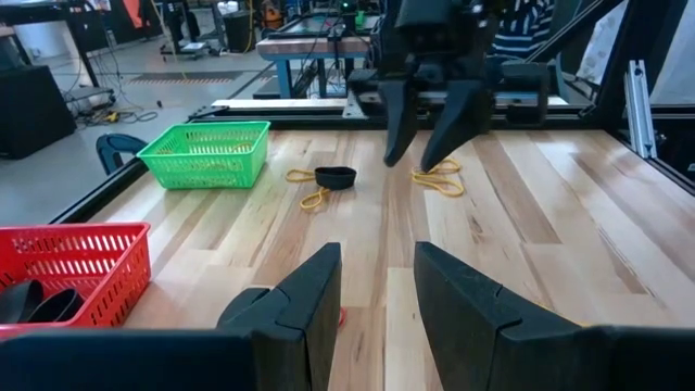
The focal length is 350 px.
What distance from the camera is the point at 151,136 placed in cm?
298.2

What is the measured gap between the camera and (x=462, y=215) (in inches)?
15.80

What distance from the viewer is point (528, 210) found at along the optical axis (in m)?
0.404

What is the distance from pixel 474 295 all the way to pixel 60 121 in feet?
13.078

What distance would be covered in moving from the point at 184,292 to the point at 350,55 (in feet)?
4.678

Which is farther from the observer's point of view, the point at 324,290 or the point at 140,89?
the point at 140,89

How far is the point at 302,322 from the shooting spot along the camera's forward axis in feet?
0.197

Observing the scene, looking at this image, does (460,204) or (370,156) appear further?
(370,156)

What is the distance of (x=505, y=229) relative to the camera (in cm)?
37.7

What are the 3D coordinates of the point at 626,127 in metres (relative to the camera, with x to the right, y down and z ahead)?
(0.451, -0.116, 0.568)

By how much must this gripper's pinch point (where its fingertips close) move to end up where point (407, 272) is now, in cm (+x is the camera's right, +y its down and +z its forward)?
(4.4, 5.0, 22.0)

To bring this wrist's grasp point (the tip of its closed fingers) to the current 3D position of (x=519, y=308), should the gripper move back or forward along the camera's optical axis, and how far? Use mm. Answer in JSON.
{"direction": "back", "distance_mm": 45}

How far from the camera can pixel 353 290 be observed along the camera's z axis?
0.314 meters

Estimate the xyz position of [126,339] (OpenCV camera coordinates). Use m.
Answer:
(-0.022, 0.014, 0.035)

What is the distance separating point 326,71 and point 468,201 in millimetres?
2661

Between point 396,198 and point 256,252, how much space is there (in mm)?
181

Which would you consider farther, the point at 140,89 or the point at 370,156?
the point at 140,89

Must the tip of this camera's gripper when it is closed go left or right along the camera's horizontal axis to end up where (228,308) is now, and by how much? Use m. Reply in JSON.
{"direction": "left", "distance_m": 0.106}

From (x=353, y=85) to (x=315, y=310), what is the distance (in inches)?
12.51

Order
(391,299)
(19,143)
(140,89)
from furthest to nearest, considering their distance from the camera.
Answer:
(140,89)
(19,143)
(391,299)

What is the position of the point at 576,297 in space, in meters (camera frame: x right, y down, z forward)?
(0.192, 0.084, 0.296)

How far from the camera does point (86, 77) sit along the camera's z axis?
3.840 metres

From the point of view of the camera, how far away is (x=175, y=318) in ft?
0.967

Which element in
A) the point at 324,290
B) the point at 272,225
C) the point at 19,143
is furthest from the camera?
the point at 19,143

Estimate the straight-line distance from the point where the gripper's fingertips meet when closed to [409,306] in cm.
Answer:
20.4

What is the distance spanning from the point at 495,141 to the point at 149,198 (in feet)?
1.705

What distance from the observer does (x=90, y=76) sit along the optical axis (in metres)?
3.693
